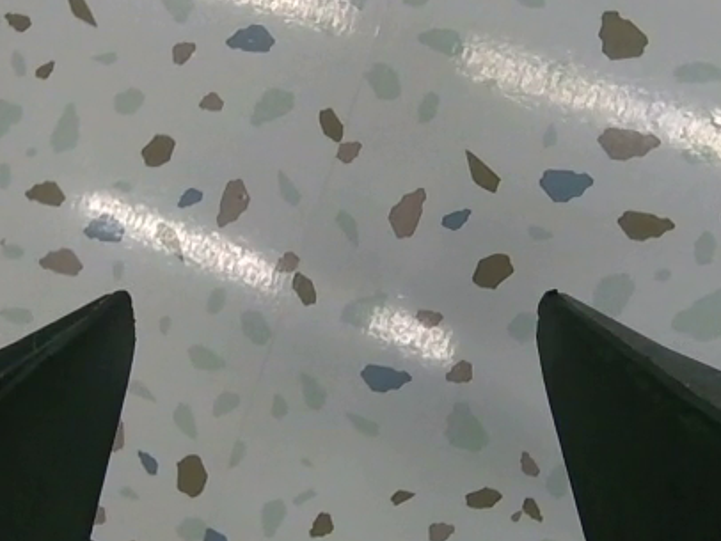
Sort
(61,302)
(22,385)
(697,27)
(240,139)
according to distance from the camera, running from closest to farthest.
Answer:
(22,385)
(697,27)
(240,139)
(61,302)

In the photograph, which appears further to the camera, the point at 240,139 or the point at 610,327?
the point at 240,139

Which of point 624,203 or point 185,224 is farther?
point 185,224

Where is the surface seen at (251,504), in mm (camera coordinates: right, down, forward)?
(-47, 99, 301)

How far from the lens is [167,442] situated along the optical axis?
0.30 metres

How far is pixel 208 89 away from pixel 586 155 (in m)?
0.15

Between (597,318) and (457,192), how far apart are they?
0.485ft

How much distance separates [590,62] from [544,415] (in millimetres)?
134

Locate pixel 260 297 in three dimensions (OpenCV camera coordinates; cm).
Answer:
(-4.2, 1.1, 28.9)

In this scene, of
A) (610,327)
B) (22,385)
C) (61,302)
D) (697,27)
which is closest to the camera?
(22,385)

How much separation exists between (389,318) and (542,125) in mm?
95

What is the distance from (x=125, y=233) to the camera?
0.971 feet

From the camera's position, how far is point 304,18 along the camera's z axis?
0.886ft

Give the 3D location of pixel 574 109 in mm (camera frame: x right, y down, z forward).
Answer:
(79, -60, 257)

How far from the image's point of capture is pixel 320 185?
0.912 ft

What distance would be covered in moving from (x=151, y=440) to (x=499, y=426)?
0.15 meters

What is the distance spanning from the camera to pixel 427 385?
281 millimetres

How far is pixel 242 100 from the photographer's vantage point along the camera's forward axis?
0.28 meters

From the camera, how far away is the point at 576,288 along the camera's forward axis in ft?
0.87

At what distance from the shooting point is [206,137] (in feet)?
0.93

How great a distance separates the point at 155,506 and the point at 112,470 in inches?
0.97

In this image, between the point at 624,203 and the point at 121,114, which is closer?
the point at 624,203

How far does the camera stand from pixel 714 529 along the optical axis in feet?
0.27
